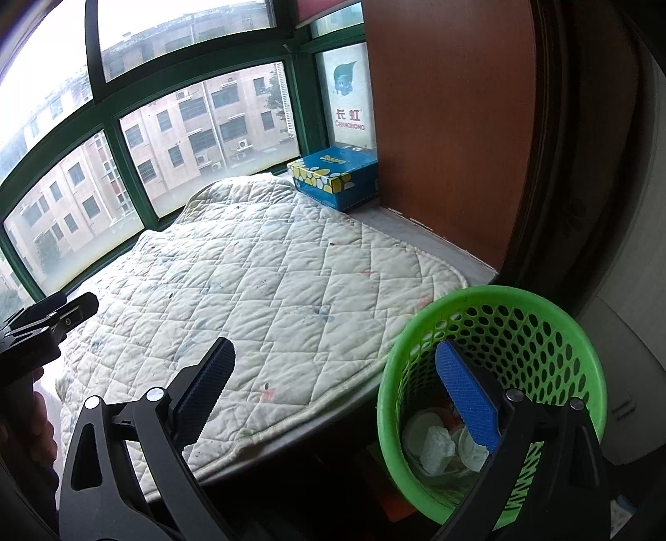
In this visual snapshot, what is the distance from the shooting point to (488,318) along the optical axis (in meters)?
0.284

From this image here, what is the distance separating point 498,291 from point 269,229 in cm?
45.3

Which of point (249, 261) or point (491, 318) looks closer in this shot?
point (491, 318)

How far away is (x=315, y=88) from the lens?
714 mm

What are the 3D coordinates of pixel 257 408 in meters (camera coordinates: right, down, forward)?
(-0.090, 0.161, 0.256)

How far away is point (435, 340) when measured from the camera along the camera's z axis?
292 mm

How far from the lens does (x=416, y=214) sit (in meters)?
0.471

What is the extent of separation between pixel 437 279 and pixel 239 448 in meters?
0.344

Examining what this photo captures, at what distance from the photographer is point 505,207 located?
0.967 feet

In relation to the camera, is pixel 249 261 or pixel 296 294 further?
pixel 249 261

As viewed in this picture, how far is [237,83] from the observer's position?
0.621 metres

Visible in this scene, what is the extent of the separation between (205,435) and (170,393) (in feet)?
0.801

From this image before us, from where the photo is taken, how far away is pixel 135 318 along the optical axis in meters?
0.397

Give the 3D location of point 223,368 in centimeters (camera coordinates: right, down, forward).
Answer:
(-4.8, 4.3, 9.7)

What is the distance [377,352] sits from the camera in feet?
0.964

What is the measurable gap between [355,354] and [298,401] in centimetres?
8.8

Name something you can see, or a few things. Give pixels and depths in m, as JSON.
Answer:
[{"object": "trash", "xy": [432, 450], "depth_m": 0.266}]

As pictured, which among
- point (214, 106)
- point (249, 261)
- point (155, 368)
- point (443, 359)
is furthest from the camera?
point (214, 106)
